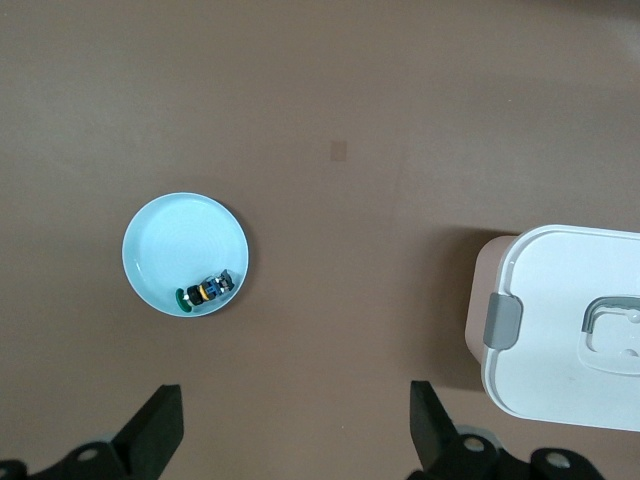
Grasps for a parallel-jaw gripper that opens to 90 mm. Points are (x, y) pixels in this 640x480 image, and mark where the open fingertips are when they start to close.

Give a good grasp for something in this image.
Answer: [[197, 276], [213, 316]]

